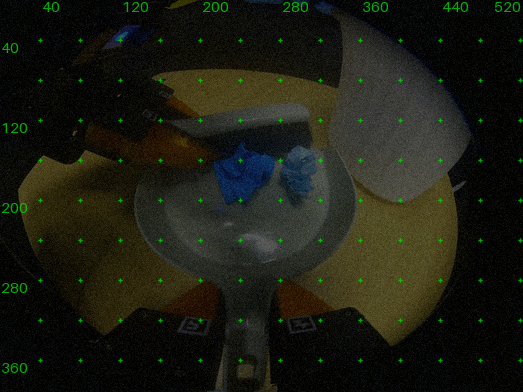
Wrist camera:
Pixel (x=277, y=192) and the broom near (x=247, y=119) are 3.4 inches apart.
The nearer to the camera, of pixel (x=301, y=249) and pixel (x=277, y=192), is pixel (x=301, y=249).
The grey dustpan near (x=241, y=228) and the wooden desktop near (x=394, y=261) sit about 8.0 inches from each other.
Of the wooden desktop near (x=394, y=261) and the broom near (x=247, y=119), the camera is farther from the wooden desktop.
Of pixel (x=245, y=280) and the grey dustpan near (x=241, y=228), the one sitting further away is the grey dustpan near (x=241, y=228).
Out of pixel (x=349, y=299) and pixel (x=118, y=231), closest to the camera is pixel (x=349, y=299).
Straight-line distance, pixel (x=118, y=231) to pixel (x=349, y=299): 11.7 inches.
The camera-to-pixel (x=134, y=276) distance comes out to 5.7 inches.
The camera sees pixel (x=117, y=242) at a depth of 6.3 inches.
